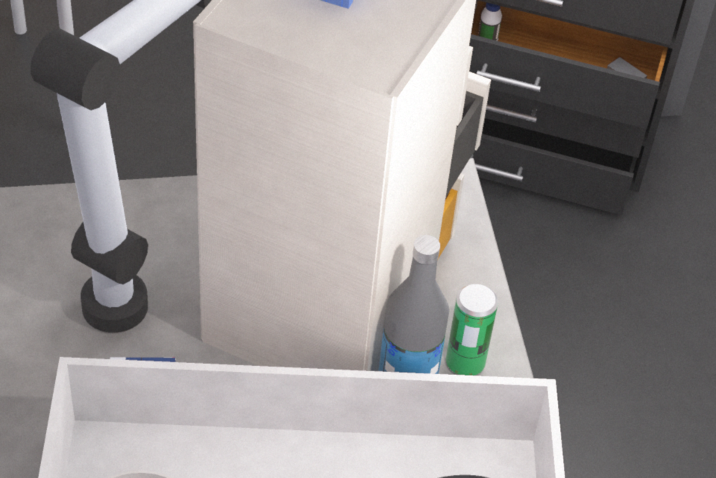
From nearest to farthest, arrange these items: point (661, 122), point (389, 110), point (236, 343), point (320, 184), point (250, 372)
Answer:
point (389, 110)
point (320, 184)
point (250, 372)
point (236, 343)
point (661, 122)

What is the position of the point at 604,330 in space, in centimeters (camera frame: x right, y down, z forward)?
(50.4, 18.7, 308.5)

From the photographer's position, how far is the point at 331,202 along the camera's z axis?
1683 millimetres

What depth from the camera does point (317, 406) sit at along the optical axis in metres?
1.866

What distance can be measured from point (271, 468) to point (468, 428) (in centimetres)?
25.3

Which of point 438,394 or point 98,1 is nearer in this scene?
point 438,394

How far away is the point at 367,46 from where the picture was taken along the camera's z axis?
1.582 m

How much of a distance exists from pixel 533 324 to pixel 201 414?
1325 millimetres

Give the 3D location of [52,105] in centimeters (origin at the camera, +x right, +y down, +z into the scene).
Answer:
(-69.3, -30.2, 342.1)

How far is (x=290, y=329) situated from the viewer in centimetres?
188.4

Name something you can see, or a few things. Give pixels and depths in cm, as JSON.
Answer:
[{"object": "can", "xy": [471, 329], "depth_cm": 190.2}]

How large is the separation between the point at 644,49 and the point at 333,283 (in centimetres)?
159.2

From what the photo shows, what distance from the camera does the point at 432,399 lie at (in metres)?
1.853

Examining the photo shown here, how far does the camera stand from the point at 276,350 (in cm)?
192.9

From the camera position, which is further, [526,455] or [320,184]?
[526,455]

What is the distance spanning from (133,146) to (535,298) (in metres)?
0.955

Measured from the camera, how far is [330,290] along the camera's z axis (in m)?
1.792

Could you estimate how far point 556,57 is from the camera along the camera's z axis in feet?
9.874
